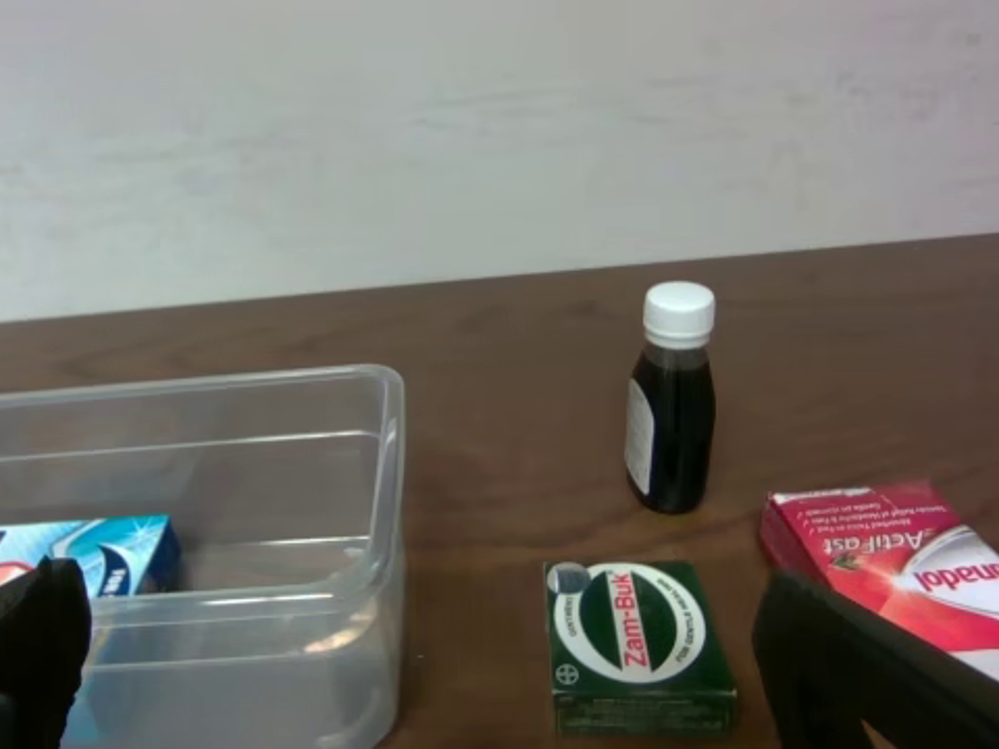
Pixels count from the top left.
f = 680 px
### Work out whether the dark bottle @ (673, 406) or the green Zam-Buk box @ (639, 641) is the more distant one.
The dark bottle is further away.

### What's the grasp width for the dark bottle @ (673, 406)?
Best guess: 39 millimeters.

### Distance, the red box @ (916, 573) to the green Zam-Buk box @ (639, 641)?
Around 108 millimeters, point to point.

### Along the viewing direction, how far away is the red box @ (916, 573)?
It's roughly 252 millimeters from the lens.

